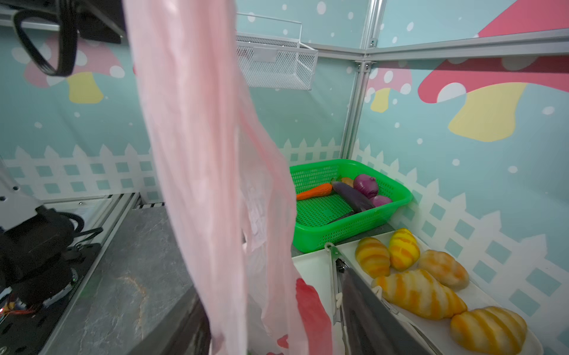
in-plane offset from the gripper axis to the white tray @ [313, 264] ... 0.073 meters right and 0.266 meters down.
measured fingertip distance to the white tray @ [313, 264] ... 0.356 meters.
